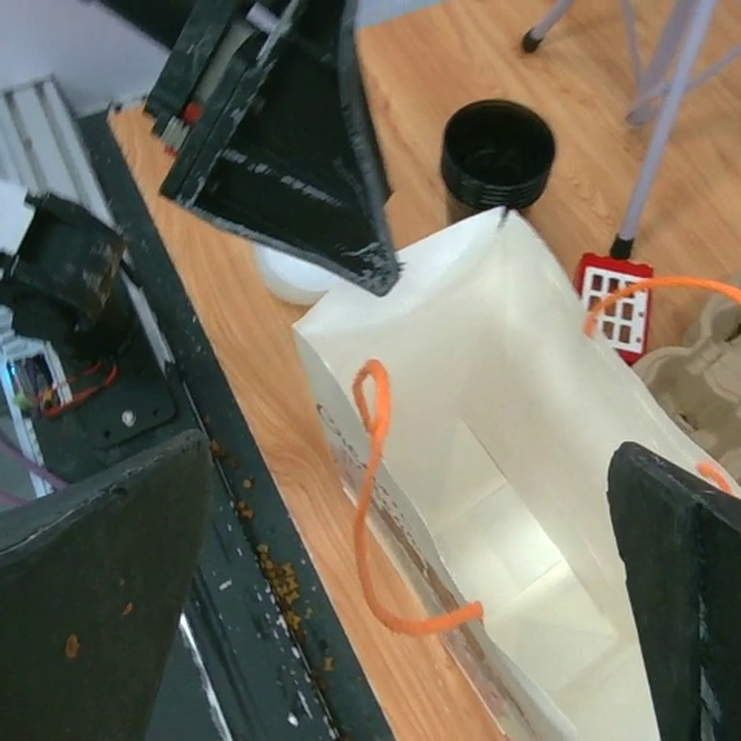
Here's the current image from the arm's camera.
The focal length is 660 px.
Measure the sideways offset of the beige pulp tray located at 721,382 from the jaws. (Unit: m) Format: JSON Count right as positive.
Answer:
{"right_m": 0.214}
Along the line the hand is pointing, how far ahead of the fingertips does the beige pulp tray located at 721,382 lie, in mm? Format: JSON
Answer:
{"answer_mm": 219}
